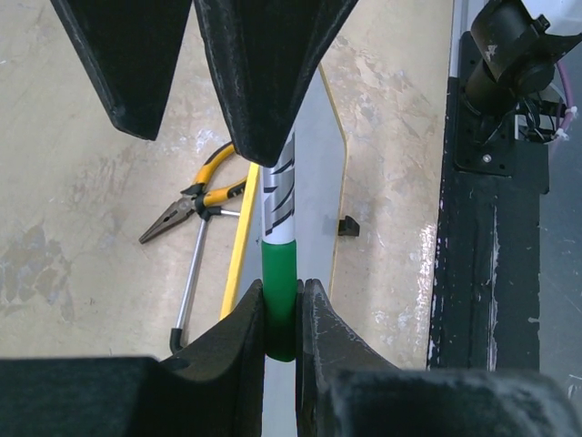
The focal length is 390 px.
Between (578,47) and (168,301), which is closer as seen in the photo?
(168,301)

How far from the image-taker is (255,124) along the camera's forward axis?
9.2 centimetres

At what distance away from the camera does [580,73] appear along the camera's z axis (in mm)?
480

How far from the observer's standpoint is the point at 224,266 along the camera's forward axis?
1.377ft

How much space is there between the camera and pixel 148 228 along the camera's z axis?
435 millimetres

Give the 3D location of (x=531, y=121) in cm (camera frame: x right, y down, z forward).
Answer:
(28.8, -11.6, 45.1)

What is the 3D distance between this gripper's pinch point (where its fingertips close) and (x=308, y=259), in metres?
0.19

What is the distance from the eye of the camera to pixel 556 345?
0.38 m

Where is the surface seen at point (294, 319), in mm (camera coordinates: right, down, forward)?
(1, 32, 126)

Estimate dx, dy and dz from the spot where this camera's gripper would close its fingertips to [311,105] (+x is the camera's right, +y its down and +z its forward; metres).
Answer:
(0.016, -0.114, 0.158)

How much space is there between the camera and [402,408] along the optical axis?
0.03 m

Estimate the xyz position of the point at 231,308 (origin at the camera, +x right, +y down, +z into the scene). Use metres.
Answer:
(-0.029, 0.044, 0.194)

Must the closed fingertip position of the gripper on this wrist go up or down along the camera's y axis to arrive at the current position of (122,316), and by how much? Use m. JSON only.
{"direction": "down", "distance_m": 0.074}

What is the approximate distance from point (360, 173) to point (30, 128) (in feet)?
1.29

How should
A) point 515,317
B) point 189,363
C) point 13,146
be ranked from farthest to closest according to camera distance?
1. point 13,146
2. point 515,317
3. point 189,363

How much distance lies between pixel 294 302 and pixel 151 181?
37.1 cm

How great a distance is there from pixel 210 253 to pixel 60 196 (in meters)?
0.18

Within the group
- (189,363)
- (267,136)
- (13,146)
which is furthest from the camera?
(13,146)

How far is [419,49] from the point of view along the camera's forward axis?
0.50 meters

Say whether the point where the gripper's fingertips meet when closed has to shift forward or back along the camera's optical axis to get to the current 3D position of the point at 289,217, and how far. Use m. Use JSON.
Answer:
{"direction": "back", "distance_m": 0.034}

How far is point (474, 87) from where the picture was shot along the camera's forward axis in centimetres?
43.8

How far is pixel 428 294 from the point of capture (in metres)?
0.41

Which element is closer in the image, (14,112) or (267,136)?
(267,136)

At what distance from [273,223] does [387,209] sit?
0.34m

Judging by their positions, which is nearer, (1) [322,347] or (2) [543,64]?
(1) [322,347]

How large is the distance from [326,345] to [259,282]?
2.35 inches

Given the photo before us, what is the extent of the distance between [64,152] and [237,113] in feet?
1.49
